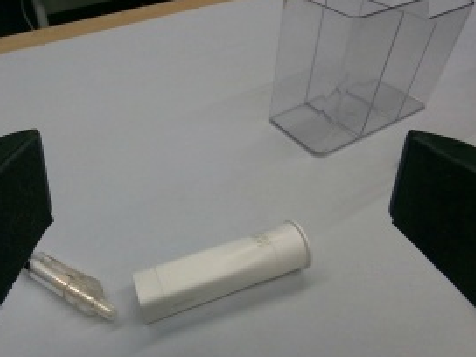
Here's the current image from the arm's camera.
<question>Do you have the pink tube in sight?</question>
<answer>no</answer>
